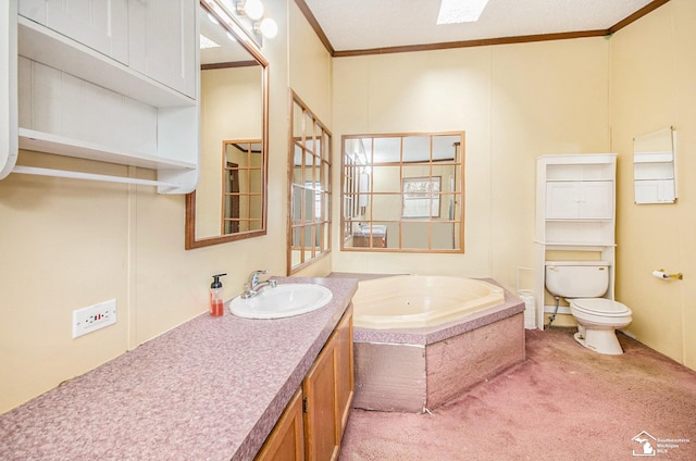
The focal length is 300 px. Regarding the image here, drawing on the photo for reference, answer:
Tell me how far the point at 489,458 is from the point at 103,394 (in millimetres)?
1666

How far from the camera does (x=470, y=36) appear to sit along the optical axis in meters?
3.08

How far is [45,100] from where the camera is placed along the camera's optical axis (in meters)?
0.72

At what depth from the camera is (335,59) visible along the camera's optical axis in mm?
3398

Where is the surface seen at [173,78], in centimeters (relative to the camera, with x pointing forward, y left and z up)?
(92, 54, 47)

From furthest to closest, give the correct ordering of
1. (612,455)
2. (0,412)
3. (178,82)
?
(612,455) → (178,82) → (0,412)

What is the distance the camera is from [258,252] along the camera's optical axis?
179 centimetres

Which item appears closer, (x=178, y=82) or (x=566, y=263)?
(x=178, y=82)

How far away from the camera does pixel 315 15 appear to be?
2.74m

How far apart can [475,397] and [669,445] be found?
36.1 inches

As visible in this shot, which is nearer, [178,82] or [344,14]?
[178,82]

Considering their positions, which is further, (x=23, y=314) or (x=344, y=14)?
(x=344, y=14)

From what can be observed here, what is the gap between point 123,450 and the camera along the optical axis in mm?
523

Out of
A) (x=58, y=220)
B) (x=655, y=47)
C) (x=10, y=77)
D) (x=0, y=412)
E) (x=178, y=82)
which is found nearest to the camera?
(x=10, y=77)

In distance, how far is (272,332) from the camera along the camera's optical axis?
1034mm

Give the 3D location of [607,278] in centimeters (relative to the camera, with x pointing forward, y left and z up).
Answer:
(289, -250, -47)

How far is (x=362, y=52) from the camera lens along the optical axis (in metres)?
3.34

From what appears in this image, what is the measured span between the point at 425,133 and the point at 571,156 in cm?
141

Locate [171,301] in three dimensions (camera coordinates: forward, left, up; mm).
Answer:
(1114, 658, -265)

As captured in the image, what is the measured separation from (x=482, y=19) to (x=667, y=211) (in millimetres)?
2297

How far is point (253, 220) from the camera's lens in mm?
1725

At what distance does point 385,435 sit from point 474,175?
2602 mm

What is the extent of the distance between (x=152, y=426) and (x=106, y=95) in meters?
0.88
